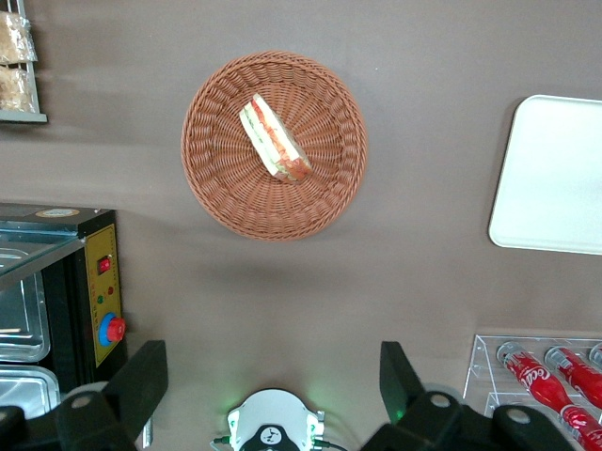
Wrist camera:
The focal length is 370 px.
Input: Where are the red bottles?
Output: The red bottles are in a clear container.
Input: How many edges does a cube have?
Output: Twelve
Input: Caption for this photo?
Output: Robot's view of a food-handling workspace
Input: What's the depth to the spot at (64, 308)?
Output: About 55.3cm
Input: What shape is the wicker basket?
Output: Round
